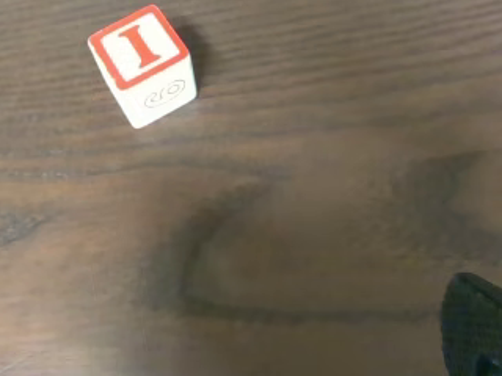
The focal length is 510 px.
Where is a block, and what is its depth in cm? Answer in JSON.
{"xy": [137, 47], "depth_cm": 18.9}
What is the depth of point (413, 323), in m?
0.165
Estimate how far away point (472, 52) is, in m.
0.206
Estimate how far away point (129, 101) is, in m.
0.187
